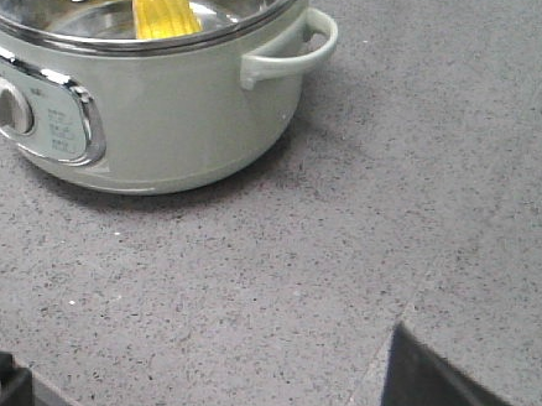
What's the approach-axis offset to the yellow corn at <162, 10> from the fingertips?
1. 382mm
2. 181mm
1.
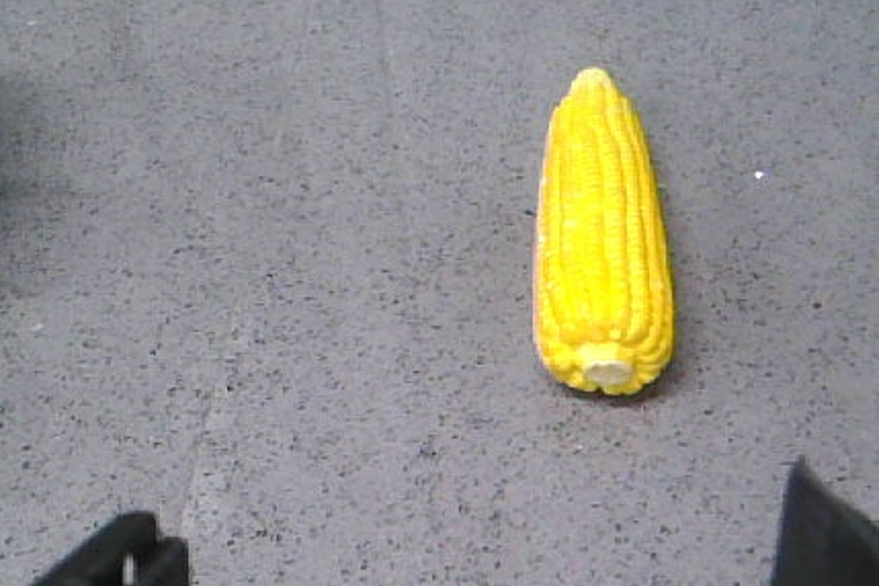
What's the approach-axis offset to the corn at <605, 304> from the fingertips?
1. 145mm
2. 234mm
2.
